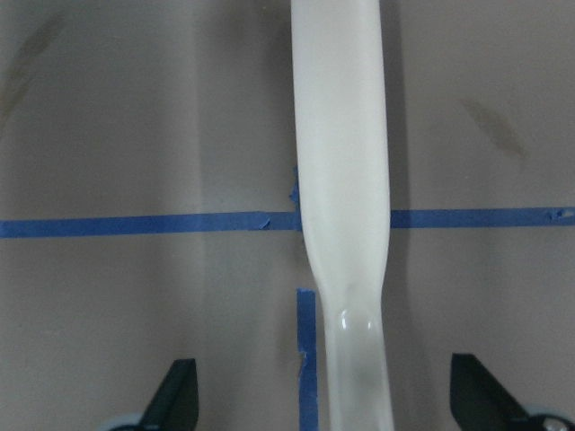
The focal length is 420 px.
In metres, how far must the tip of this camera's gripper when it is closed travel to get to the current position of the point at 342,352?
0.02

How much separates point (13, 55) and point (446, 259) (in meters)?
0.28

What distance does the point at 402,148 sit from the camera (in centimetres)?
23.7

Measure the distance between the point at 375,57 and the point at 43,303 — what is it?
0.22 m

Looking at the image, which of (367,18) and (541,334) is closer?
(367,18)

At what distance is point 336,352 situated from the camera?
0.18m

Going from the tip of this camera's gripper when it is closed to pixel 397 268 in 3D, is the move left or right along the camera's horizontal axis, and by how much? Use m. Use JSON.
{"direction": "right", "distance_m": 0.048}

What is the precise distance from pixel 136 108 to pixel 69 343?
0.457ft

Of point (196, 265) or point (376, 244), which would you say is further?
point (196, 265)

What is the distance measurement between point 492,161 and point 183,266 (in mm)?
184

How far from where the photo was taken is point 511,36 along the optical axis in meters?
0.24

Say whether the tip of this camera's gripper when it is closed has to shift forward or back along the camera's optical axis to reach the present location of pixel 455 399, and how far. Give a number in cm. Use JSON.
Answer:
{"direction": "back", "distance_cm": 1.8}

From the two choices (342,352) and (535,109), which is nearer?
(342,352)

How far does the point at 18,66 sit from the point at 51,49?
0.02 m

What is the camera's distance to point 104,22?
0.810ft

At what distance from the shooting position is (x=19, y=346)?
0.773ft

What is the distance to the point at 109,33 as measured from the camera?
0.25 meters

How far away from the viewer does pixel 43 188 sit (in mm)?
241

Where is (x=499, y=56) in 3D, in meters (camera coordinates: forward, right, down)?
(0.239, 0.121, -0.091)

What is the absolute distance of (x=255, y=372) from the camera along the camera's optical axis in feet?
0.76

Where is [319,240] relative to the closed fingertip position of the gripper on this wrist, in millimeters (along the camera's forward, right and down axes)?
(21, 1, -47)

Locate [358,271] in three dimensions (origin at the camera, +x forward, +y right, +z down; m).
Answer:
(0.178, 0.029, 0.024)

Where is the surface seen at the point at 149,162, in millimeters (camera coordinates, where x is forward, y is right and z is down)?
(240, -80, -31)

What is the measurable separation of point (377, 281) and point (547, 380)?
0.13m

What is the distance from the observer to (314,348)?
9.04 inches
